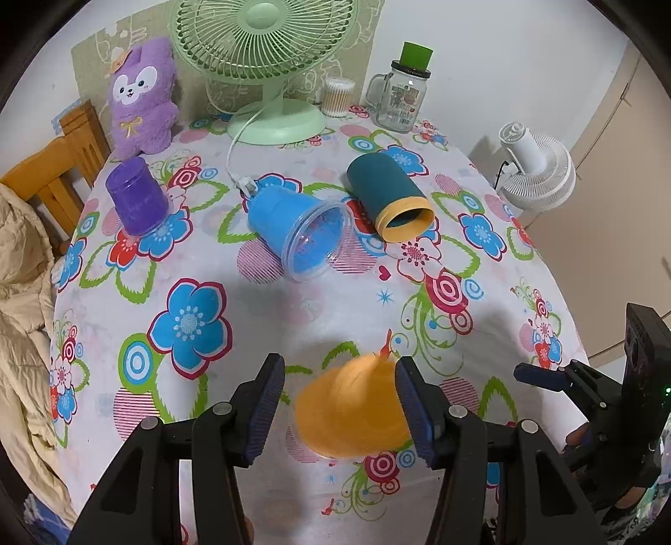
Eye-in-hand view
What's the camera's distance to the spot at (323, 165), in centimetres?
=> approx. 33.0 centimetres
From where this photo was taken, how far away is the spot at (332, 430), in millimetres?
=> approx. 119 millimetres
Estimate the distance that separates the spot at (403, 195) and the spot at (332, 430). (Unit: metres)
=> approx. 0.216 metres
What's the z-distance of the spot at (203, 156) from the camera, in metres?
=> approx. 0.316 metres
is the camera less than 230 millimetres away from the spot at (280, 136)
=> no
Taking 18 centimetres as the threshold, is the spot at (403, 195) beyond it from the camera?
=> yes
